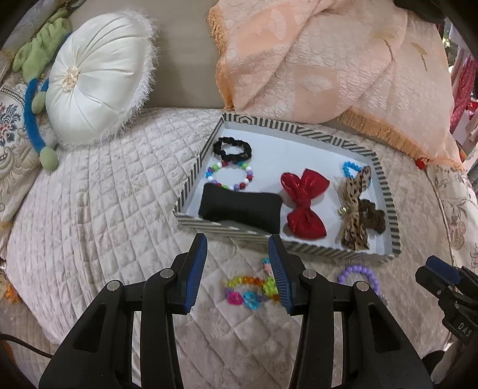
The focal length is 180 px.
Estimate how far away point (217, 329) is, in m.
0.167
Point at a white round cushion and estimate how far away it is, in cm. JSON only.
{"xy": [102, 69], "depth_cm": 24.1}
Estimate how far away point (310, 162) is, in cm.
31.7
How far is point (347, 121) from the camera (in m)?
0.364
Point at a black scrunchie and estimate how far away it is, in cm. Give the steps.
Location: (246, 154)
Endpoints: (213, 144), (251, 156)
Size in the image = √((251 - 213)² + (156 - 144)²) = 40 px
Actual size ≈ 7.0 cm
Distance from the camera = focal length × actual size / size in the image = 180 × 7.0 / 40 = 31.5 cm
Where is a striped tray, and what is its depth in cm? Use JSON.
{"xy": [314, 150], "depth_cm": 33.7}
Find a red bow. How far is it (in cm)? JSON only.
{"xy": [304, 222], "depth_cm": 23.6}
